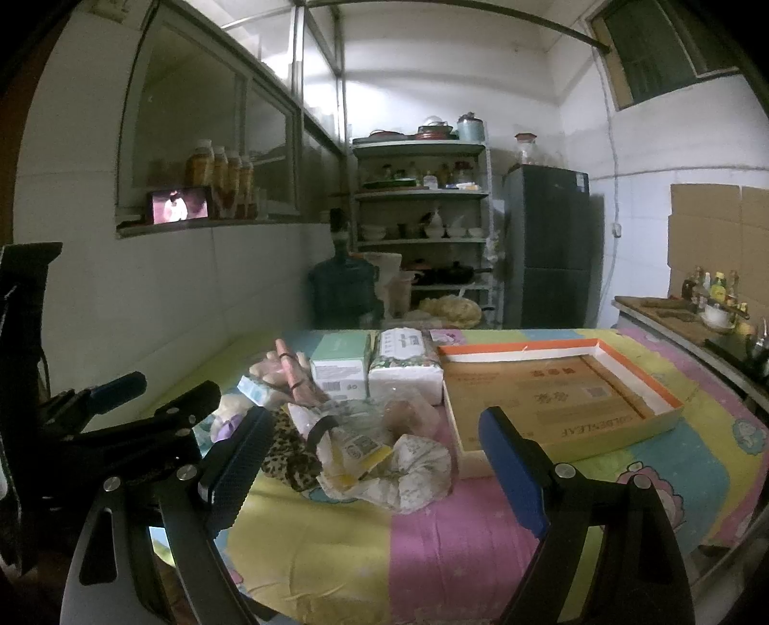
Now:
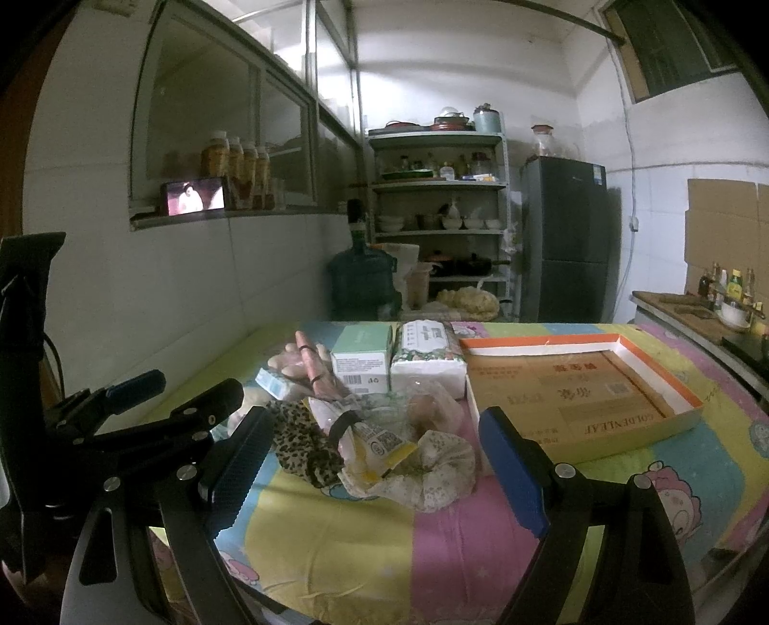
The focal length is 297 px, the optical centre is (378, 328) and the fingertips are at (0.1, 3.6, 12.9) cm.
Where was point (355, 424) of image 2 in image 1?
[332, 429]
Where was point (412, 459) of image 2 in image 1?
[388, 463]
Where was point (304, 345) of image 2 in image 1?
[284, 353]
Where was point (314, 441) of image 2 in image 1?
[293, 445]
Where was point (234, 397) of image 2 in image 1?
[214, 398]
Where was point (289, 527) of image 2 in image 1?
[269, 529]
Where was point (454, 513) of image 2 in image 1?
[430, 514]
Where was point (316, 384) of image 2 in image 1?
[295, 390]
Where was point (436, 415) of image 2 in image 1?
[412, 420]
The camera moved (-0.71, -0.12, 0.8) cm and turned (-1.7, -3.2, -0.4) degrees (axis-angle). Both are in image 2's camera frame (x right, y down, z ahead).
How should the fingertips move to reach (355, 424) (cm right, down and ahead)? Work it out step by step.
In image 1: (332, 429)
Lens distortion: small
Without the rotation = (332, 429) rotated by (1.7, 3.2, 0.4) degrees = (349, 418)
Disparity in x = 349 − 355 = -6 px, too small to triangulate
Depth by eye ≈ 23.7 cm
Right of the camera ≈ -1.9 cm
Down from the camera ≈ 8.0 cm
Offset = (right, down, depth) − fingertips = (-1.9, 8.0, 23.7) − (0.1, 3.6, 12.9) = (-2.0, 4.4, 10.8) cm
If I closed now, would that point be between the fingertips? no
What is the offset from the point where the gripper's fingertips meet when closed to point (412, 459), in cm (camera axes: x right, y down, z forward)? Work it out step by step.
In image 1: (388, 463)
Lens distortion: small
Without the rotation = (388, 463) rotated by (1.7, 3.2, 0.4) degrees = (404, 453)
Disparity in x = 404 − 412 = -8 px, too small to triangulate
Depth by eye ≈ 22.0 cm
Right of the camera ≈ 2.7 cm
Down from the camera ≈ 10.5 cm
Offset = (right, down, depth) − fingertips = (2.7, 10.5, 22.0) − (0.1, 3.6, 12.9) = (2.6, 6.9, 9.1) cm
If I closed now, would that point be between the fingertips? no
